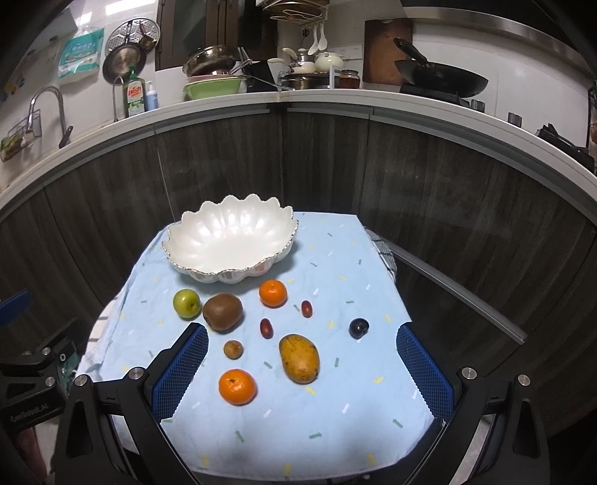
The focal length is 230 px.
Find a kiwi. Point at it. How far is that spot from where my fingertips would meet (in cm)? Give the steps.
Where the fingertips would meet: pixel (303, 321), depth ≈ 12.9 cm
Kiwi: pixel (222, 310), depth ≈ 31.5 cm
Forward = object depth − fingertip depth = 31.5 − 12.9 = 18.6 cm
Right of the fingertips ≈ -11.5 cm
Down from the fingertips ≈ 3.9 cm
Total distance = √(forward² + right² + down²) = √(18.6² + (-11.5)² + 3.9²) = 22.2 cm
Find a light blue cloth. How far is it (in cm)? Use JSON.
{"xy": [363, 413], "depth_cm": 22.9}
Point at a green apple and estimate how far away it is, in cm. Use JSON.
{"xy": [187, 303], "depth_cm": 33.0}
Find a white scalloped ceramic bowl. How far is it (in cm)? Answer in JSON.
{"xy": [235, 240], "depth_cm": 51.7}
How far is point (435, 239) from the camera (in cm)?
47.2
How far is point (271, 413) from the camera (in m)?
0.23
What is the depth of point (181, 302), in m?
0.33
